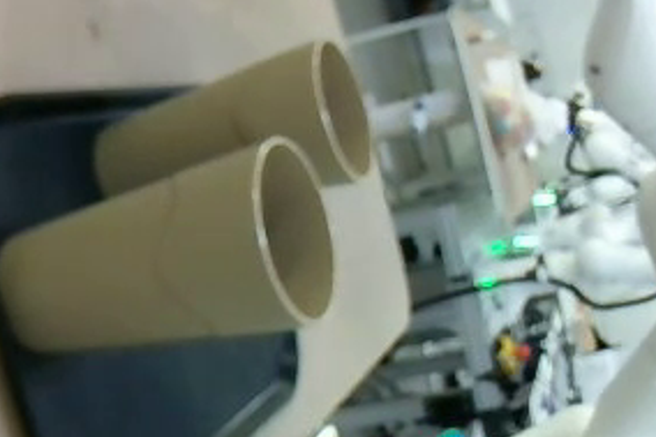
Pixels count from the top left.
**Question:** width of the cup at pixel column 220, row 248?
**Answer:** approx. 72 millimetres

